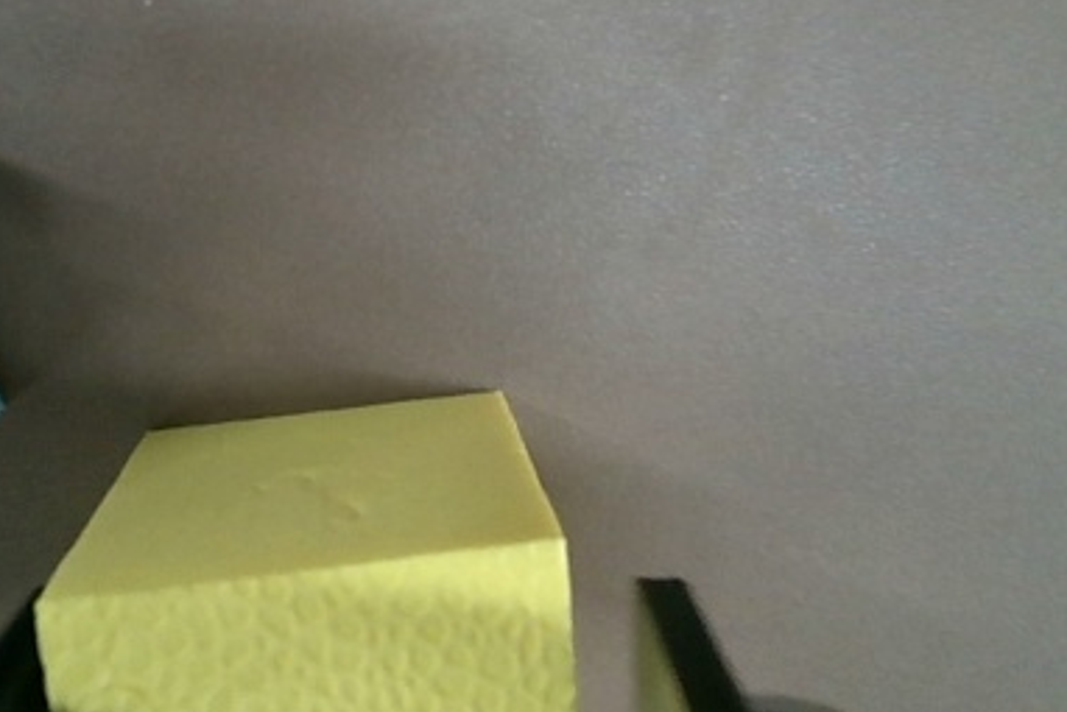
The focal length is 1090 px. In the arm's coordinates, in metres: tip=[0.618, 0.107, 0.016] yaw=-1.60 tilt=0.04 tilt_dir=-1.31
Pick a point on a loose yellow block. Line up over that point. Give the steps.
Loose yellow block: at (319, 668)
Going straight down, the gripper lands at: (362, 615)
Gap right in the image ~ -0.003 m
Gap up in the image ~ 0.014 m (measured in the arm's xy plane; from this camera angle, the point appears below the landing spot)
Image right, in the arm's axes = (cos(yaw), sin(yaw)) = (cos(-1.60), sin(-1.60)) = (-0.029, -1.000)
Image up, in the arm's axes = (-sin(yaw), cos(yaw)) = (1.000, -0.029)
Move = gap right * image right + gap up * image up = -0.003 * (-0.029, -1.000) + 0.014 * (1.000, -0.029) = (0.014, 0.003) m
Goal = tip + move = (0.618, 0.107) + (0.014, 0.003) = (0.632, 0.110) m
Length of the move = sqrt(0.014**2 + 0.003**2) = 0.014 m
Lined up to begin with (within 0.02 m)? 0.014 < 0.02, so yes
